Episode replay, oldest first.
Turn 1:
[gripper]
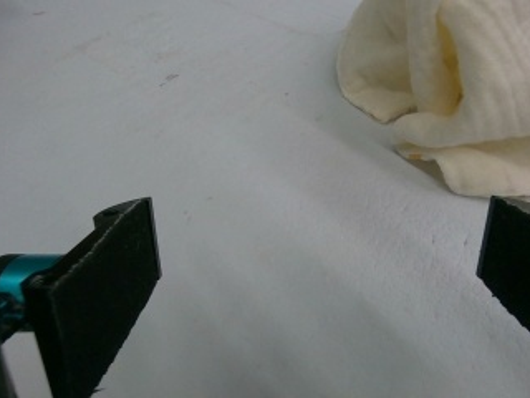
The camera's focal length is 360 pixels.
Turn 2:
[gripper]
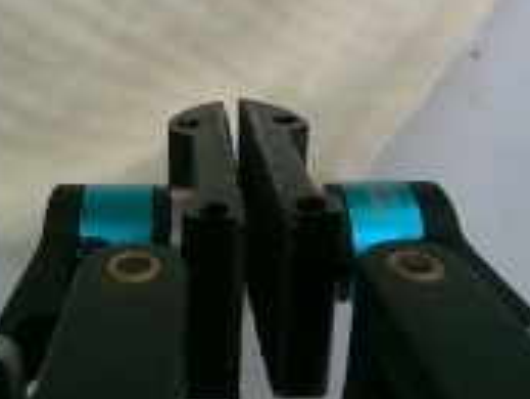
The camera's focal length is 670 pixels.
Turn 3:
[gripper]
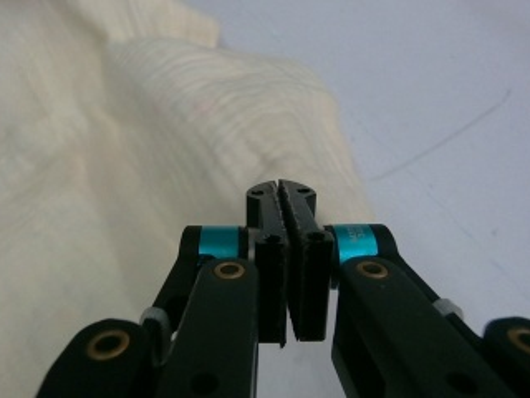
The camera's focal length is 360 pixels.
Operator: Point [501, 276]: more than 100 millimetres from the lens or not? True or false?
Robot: True
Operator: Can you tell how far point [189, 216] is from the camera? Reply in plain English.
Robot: The distance between the lens and point [189, 216] is 177 millimetres.
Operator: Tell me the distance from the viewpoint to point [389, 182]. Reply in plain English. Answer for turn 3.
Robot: The z-distance from the camera to point [389, 182] is 201 millimetres.
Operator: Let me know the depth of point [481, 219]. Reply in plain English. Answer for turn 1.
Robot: Point [481, 219] is at a depth of 156 millimetres.
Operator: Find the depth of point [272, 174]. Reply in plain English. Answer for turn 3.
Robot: From where the picture was taken, point [272, 174] is about 177 millimetres away.
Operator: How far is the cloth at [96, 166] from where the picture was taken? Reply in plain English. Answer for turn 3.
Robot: The image puts the cloth at [96, 166] at a depth of 194 millimetres.
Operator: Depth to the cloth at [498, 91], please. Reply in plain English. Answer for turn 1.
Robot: Seen from the camera, the cloth at [498, 91] lies at a depth of 131 millimetres.
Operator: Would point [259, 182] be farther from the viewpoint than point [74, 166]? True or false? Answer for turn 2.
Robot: False
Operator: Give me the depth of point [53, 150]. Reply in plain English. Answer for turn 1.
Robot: The distance between the camera and point [53, 150] comes out to 213 millimetres.
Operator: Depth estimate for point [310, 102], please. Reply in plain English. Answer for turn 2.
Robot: The estimated depth of point [310, 102] from the camera is 147 millimetres.
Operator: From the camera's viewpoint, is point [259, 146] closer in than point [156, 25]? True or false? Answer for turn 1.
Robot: True
